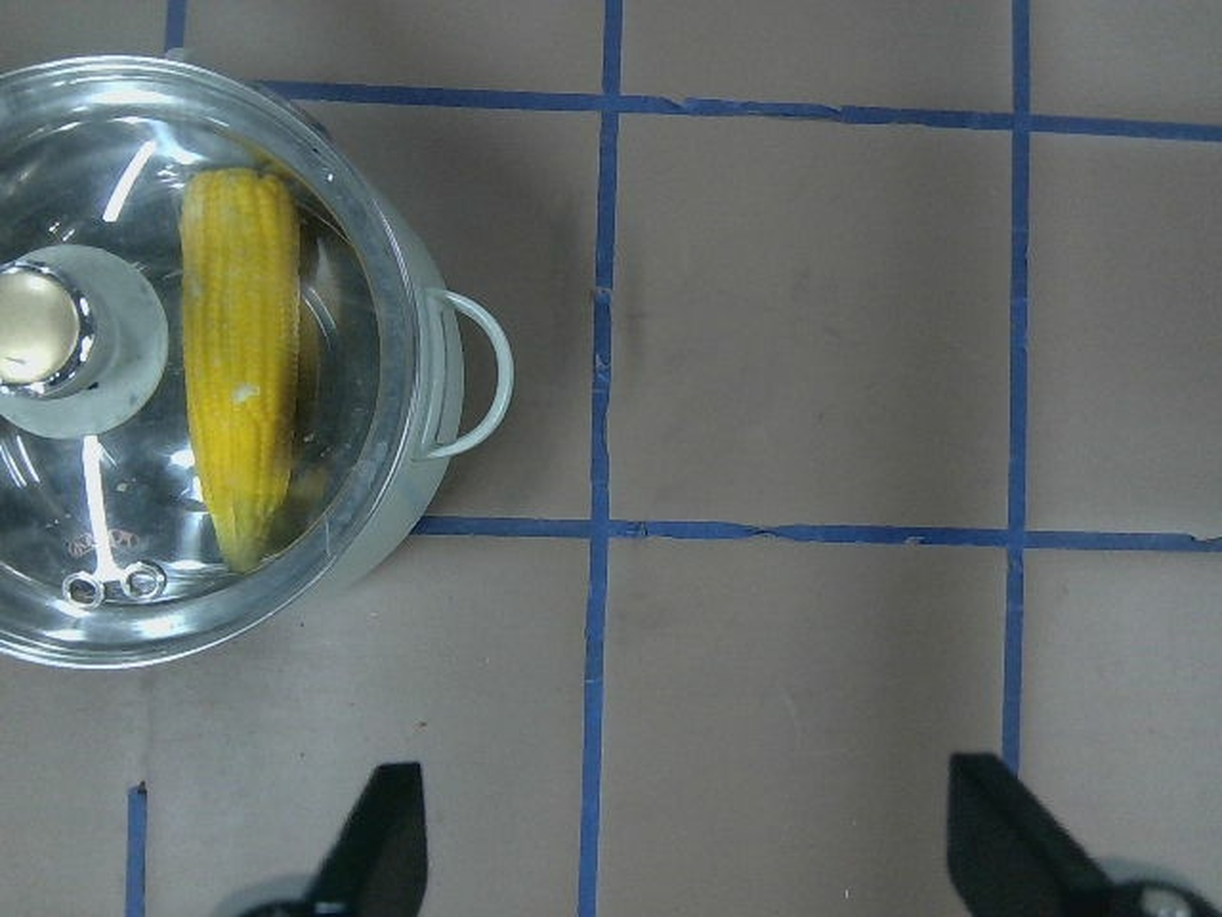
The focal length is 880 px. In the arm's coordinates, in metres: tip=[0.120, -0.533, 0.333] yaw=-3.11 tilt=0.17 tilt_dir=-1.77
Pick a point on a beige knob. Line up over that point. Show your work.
Beige knob: pixel (41, 323)
Going straight down, the gripper lands at: (617, 606)
Gap right in the image ≈ -0.197 m
Gap up in the image ≈ 0.116 m
Image right, in the arm's axes = (cos(yaw), sin(yaw)) = (cos(-3.11), sin(-3.11)) = (-1.000, -0.032)
Image up, in the arm's axes = (-sin(yaw), cos(yaw)) = (0.032, -1.000)
Move = gap right × image right + gap up × image up = -0.197 × (-1.000, -0.032) + 0.116 × (0.032, -1.000) = (0.201, -0.110) m
New position = tip + move = (0.120, -0.533) + (0.201, -0.110) = (0.321, -0.643) m
Distance to move = √(0.201² + (-0.110)²) = 0.229 m
Already lined up (within 0.02 m)? 0.229 ≥ 0.02, so no
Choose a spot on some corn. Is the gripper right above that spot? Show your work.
Corn: pixel (239, 214)
Going straight down, the gripper lands at: (617, 606)
Gap right in the image ≈ -0.169 m
Gap up in the image ≈ 0.186 m
Image right, in the arm's axes = (cos(yaw), sin(yaw)) = (cos(-3.11), sin(-3.11)) = (-1.000, -0.032)
Image up, in the arm's axes = (-sin(yaw), cos(yaw)) = (0.032, -1.000)
Move = gap right × image right + gap up × image up = -0.169 × (-1.000, -0.032) + 0.186 × (0.032, -1.000) = (0.175, -0.181) m
New position = tip + move = (0.120, -0.533) + (0.175, -0.181) = (0.295, -0.714) m
Distance to move = √(0.175² + (-0.181)²) = 0.252 m
Lined up (within 0.02 m)? 0.252 ≥ 0.02, so no
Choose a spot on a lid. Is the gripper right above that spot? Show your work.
Lid: pixel (210, 297)
Going straight down, the gripper lands at: (617, 606)
Gap right in the image ≈ -0.182 m
Gap up in the image ≈ 0.150 m
Image right, in the arm's axes = (cos(yaw), sin(yaw)) = (cos(-3.11), sin(-3.11)) = (-1.000, -0.032)
Image up, in the arm's axes = (-sin(yaw), cos(yaw)) = (0.032, -1.000)
Move = gap right × image right + gap up × image up = -0.182 × (-1.000, -0.032) + 0.150 × (0.032, -1.000) = (0.187, -0.144) m
New position = tip + move = (0.120, -0.533) + (0.187, -0.144) = (0.307, -0.677) m
Distance to move = √(0.187² + (-0.144)²) = 0.236 m
Lined up (within 0.02 m)? 0.236 ≥ 0.02, so no
